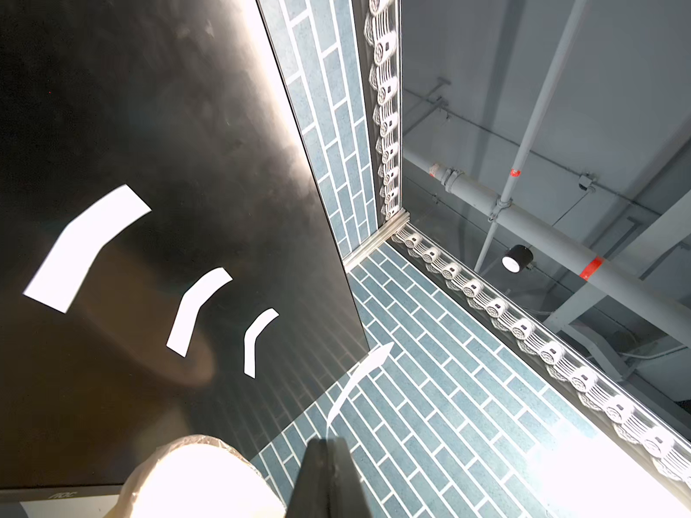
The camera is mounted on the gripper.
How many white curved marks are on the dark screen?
There are three white curved marks on the screen.
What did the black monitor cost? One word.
Unknown
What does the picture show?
A tilted view of a large dark screen with white curved marks, in front of blue-grey brick-patterned walls, with pipes on the ceiling above.
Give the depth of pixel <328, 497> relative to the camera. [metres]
~0.068 meters
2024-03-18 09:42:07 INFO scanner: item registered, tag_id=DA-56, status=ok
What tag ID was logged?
The logged tag ID is DA-56.
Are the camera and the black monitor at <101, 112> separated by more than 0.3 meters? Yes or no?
No
